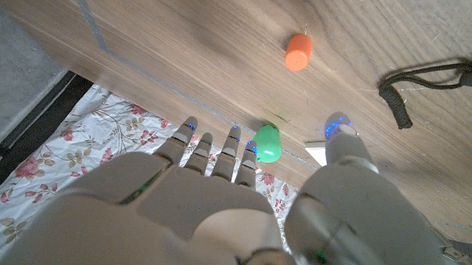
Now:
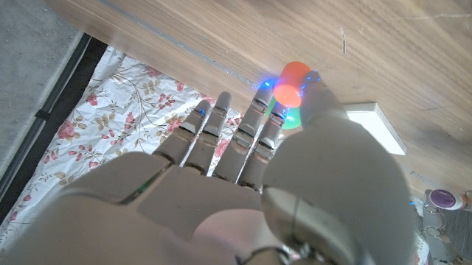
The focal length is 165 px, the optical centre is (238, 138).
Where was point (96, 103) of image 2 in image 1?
[71, 138]
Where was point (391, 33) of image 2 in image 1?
[336, 96]
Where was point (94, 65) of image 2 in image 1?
[75, 101]
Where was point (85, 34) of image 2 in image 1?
[69, 71]
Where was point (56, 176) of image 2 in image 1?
[2, 223]
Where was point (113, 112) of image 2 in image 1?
[90, 147]
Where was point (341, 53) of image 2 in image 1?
[306, 106]
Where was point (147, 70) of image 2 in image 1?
[132, 107]
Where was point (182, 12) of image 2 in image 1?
[183, 67]
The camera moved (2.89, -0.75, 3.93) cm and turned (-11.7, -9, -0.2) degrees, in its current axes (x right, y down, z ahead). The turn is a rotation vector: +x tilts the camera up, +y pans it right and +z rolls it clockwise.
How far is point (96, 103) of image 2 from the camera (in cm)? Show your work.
Same point in image 1: (71, 138)
Lens distortion: small
Without the rotation = (71, 138) rotated by (11.7, 9, 0.2) degrees = (114, 106)
Shift in x = 114 − 96 = 18 px
Pixels from centre = 114 − 238 = -124 px
Depth = (focal length × move right − pixels from centre × move ahead) ÷ shift = (165 × 2.89 − (-124) × 3.93) ÷ 18 = (476.85 − (-487.32)) ÷ 18 = 964.17 ÷ 18 = 53.6 cm
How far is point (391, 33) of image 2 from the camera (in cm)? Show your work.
Same point in image 1: (336, 96)
Lens distortion: small, but non-square pixels can throw off triangulation
Depth ≈ 15.6 cm
